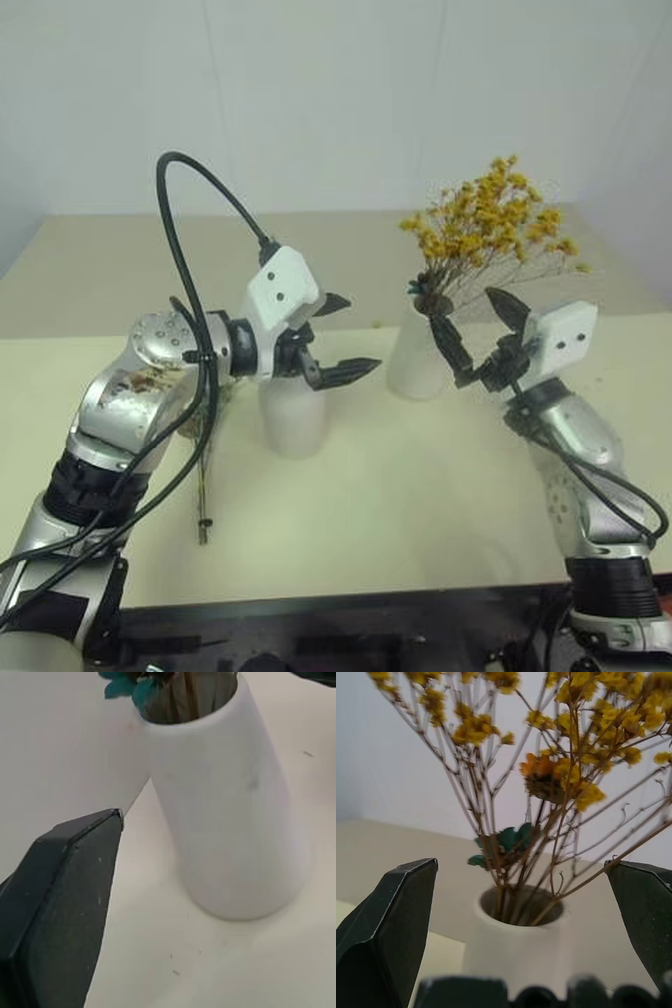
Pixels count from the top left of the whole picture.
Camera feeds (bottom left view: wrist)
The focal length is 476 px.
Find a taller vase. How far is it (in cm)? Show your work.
Position in the image: (227, 810)
Edges: (163, 814), (284, 774)
Size in pixels = sqrt((284 - 163)^2 + (814 - 774)^2) = 127 px
Physical size: about 6.8 cm
Depth = focal length * physical size / size in pixels = 476 * 6.8 / 127 = 25.5 cm
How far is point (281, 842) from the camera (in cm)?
26.7
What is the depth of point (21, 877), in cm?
6.9
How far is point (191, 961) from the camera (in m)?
0.287
